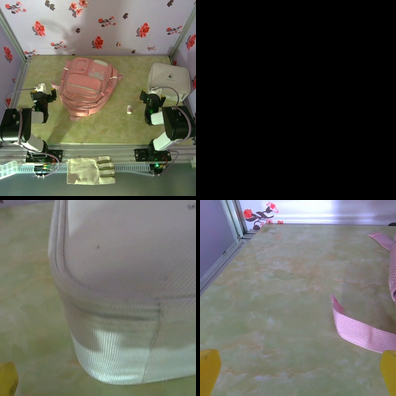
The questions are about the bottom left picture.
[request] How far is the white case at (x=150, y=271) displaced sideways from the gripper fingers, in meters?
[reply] Best guess: 0.019 m to the right.
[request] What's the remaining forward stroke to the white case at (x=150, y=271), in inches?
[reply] 1.1 in more.
